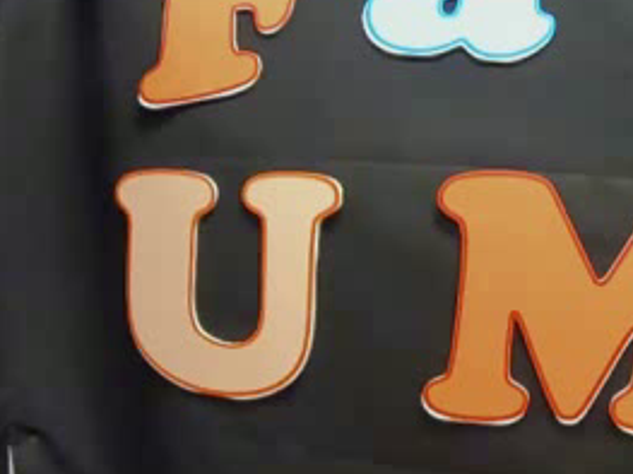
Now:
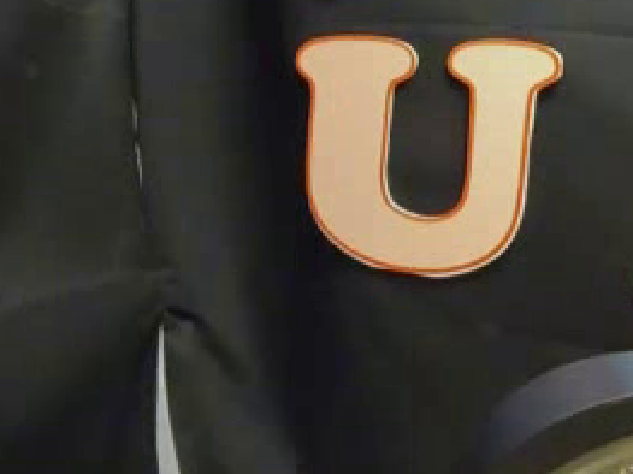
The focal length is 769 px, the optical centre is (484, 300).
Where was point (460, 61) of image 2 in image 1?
[254, 193]
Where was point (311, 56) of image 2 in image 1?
[128, 189]
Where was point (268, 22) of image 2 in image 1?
[97, 153]
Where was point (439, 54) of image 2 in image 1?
[235, 186]
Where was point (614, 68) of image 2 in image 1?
[394, 194]
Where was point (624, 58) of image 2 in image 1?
[403, 184]
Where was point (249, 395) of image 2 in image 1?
out of view
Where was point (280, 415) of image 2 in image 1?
out of view
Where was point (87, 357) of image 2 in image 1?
out of view
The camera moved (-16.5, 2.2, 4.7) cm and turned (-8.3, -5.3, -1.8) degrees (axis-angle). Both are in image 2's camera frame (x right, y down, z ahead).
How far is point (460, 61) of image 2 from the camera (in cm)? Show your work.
In image 1: (254, 193)
Lens distortion: too large to triangulate
Depth by eye ≈ 84.7 cm
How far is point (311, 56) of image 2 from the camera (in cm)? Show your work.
In image 1: (128, 189)
Lens distortion: too large to triangulate
Depth by eye ≈ 89.7 cm
